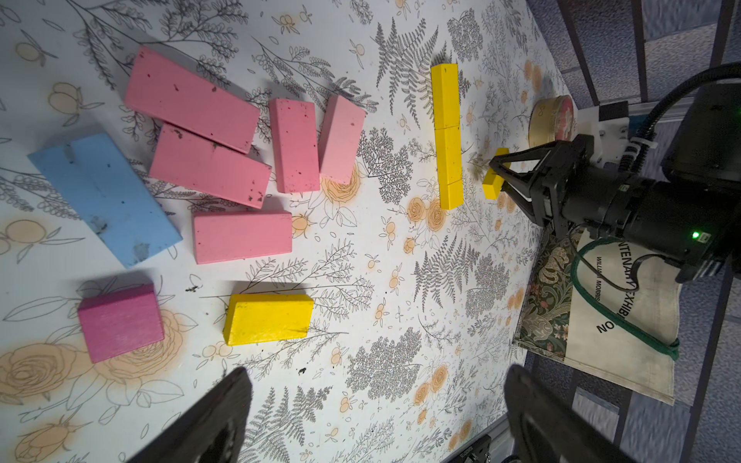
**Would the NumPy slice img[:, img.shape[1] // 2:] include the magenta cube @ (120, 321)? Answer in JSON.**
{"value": "no"}

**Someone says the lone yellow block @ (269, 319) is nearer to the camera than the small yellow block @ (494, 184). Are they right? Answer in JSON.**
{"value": "yes"}

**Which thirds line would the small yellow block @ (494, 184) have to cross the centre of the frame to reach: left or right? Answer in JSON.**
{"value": "left"}

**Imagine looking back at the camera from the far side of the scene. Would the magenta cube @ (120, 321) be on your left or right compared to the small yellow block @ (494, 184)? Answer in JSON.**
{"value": "right"}

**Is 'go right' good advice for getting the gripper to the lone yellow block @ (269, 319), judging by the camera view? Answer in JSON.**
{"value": "no"}

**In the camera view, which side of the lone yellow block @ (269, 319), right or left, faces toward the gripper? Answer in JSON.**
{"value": "right"}

